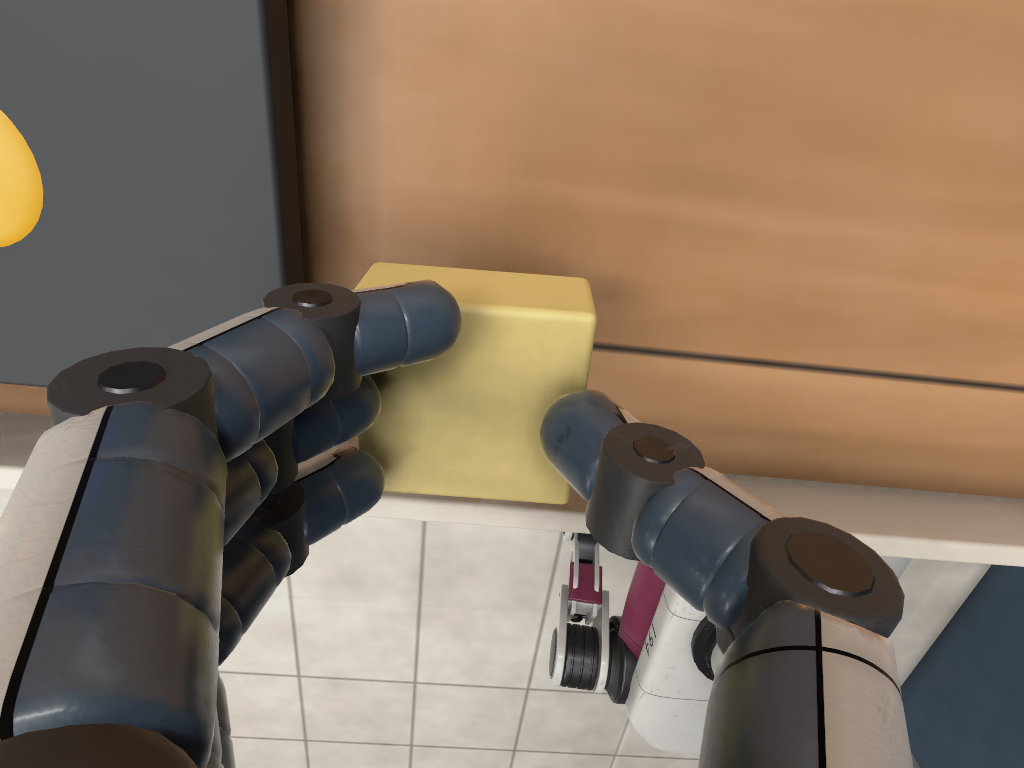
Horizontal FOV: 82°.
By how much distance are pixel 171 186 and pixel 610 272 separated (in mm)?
126

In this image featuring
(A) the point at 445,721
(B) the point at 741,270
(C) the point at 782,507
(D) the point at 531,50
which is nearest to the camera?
(D) the point at 531,50

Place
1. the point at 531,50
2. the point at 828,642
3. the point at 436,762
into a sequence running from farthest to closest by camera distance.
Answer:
the point at 436,762
the point at 531,50
the point at 828,642

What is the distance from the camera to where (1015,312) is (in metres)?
0.199

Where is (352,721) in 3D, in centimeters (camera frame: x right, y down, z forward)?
(-48.6, 102.8, 178.5)

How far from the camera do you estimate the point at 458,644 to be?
63.36 inches

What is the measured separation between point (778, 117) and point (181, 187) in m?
0.163

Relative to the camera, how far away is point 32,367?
174 millimetres

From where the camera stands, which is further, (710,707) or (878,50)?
(878,50)

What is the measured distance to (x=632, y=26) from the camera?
0.511 ft

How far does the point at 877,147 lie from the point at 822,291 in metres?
0.045

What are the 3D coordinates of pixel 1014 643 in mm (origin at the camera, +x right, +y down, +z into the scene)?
(1205, 622, 1406)

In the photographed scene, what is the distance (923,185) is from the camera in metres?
0.178

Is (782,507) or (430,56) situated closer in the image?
(430,56)

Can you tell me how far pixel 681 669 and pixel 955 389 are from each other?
0.676m

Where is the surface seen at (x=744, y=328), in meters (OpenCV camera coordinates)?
(0.080, -0.019, 0.201)

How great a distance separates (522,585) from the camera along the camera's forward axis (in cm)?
149.5

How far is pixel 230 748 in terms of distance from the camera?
0.284ft

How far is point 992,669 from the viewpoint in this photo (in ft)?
4.775

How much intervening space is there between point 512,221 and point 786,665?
0.465 feet

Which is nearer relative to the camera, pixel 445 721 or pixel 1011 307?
pixel 1011 307

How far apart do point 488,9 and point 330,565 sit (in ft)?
4.833

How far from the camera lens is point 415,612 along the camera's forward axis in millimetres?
1540
